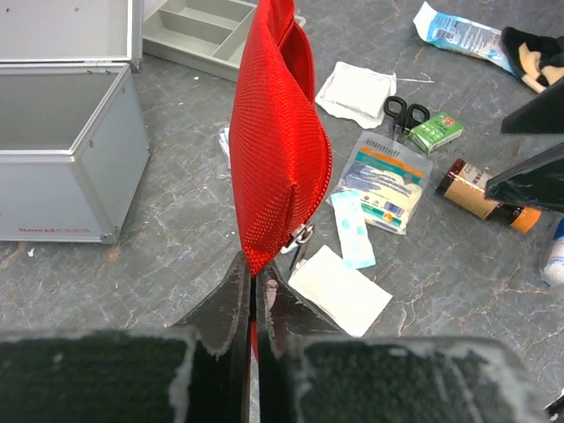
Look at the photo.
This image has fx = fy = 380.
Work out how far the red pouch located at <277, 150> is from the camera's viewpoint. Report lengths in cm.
10.7 centimetres
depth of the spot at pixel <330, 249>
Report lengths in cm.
41.5 centimetres
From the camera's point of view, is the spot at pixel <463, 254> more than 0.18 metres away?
yes
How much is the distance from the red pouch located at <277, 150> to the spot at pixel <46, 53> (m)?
0.453 metres
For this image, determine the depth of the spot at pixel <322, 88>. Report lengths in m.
0.542 metres
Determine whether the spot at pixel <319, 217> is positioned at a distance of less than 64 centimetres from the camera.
yes
